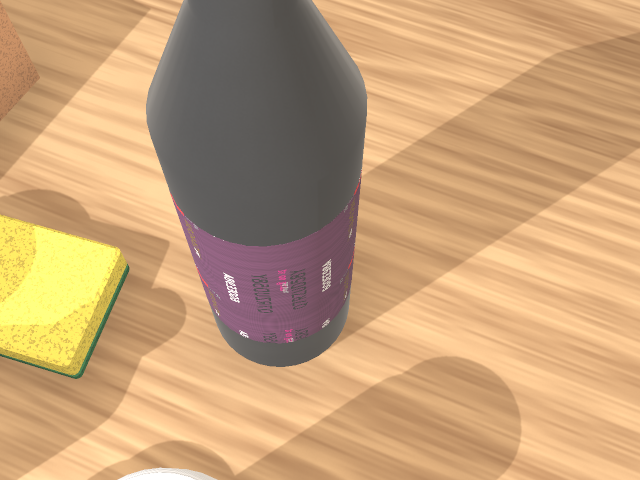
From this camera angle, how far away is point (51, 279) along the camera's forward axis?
410 millimetres

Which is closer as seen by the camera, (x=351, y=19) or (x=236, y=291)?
(x=236, y=291)

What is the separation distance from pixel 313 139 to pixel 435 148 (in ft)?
0.813

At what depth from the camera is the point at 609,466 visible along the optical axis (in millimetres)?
392

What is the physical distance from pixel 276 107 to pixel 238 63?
18 mm

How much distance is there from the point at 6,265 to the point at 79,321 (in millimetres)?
54

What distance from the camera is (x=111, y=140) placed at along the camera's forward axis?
47.9cm

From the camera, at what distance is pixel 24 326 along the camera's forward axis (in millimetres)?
398

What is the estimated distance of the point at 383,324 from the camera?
0.426 meters

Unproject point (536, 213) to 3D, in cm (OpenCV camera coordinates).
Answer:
(12.8, -1.6, 45.6)

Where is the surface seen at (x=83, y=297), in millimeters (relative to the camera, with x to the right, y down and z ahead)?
(-124, 30, 405)

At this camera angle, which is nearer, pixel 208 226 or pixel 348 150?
pixel 348 150

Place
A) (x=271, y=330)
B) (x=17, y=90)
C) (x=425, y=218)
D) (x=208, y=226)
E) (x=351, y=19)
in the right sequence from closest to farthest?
(x=208, y=226), (x=271, y=330), (x=425, y=218), (x=17, y=90), (x=351, y=19)

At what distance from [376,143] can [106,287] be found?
184 mm

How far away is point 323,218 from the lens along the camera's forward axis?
10.93 inches

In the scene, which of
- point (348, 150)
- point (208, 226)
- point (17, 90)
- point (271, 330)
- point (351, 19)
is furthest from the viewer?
point (351, 19)

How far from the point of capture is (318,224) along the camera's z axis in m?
0.279

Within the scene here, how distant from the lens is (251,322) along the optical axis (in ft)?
1.169

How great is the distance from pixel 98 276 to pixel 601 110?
1.060 ft

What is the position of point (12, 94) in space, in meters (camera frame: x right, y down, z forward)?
(-0.193, -0.091, 0.484)

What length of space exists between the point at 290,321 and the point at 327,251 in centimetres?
6.1

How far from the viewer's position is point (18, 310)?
0.402 m
